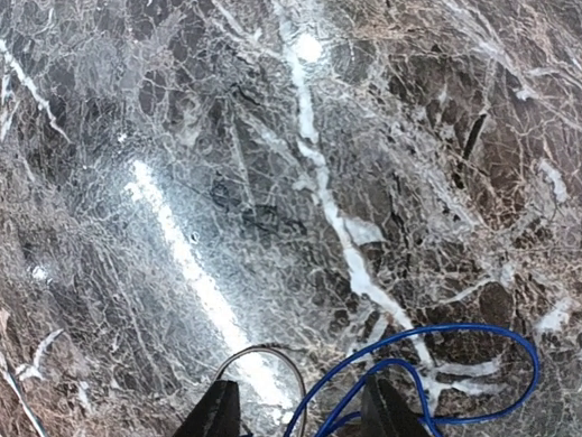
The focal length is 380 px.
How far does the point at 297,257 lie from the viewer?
13.3cm

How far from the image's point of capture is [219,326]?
14.3cm

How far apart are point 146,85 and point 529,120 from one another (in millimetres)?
150

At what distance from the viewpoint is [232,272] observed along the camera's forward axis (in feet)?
0.460

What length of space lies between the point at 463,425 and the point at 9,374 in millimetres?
260

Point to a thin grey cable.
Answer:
(302, 386)

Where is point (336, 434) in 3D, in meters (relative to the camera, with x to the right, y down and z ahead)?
(0.017, 0.082, 0.130)

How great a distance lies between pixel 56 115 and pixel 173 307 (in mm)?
117

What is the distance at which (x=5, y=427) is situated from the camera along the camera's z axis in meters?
0.202

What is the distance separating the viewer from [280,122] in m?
0.133

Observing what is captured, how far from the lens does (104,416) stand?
0.165m

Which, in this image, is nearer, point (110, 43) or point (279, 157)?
point (279, 157)

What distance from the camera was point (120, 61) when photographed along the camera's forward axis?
0.155m

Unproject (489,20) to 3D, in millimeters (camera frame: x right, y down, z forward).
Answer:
(69, -69, 110)

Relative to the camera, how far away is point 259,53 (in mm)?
135

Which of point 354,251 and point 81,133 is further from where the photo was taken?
point 81,133

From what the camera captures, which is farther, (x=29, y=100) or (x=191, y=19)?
(x=29, y=100)

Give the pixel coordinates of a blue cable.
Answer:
(478, 326)

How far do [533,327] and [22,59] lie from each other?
0.288 metres
